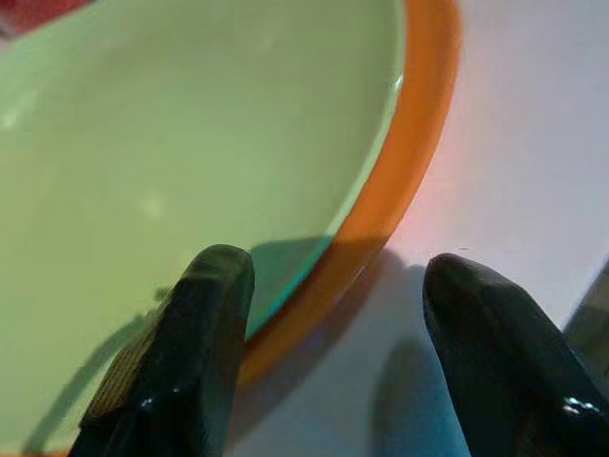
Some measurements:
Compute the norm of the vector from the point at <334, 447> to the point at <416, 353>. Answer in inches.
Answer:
About 1.3 in apart.
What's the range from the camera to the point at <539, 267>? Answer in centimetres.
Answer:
Roughly 11.5 cm from the viewpoint.
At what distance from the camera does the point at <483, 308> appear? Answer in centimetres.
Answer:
About 7.3 cm.
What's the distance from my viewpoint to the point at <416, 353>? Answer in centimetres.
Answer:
11.4 cm or so.
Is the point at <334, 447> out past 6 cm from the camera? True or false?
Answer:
True
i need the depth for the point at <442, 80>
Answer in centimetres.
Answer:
12.9 cm or so.
